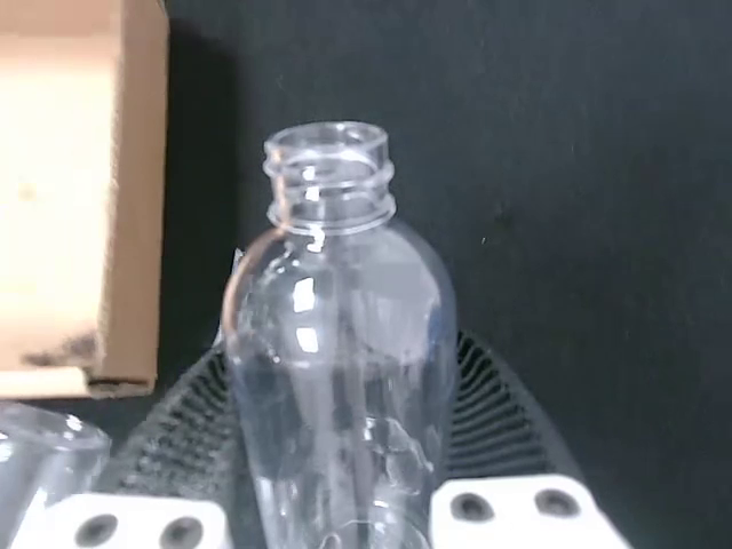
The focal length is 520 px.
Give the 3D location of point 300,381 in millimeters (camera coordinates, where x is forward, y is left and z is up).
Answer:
(118, 13, -26)

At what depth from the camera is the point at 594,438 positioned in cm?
18.2

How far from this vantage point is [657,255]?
0.640 feet

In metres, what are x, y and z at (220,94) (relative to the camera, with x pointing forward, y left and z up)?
(0.210, 0.056, 0.070)

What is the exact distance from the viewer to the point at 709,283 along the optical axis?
19.3cm

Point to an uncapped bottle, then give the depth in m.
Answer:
(339, 342), 0.117 m

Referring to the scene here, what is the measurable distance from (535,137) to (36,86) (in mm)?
200

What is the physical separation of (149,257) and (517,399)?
5.08 inches

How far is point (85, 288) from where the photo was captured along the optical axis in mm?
193

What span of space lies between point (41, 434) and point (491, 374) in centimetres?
14.8

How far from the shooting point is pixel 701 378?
18.6 cm

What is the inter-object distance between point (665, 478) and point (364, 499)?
4.68 inches

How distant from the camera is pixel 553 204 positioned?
19.9cm

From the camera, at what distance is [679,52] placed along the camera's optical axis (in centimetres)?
21.2

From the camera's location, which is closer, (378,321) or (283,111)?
(378,321)

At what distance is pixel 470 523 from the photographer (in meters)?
0.095

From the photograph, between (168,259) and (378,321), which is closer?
(378,321)
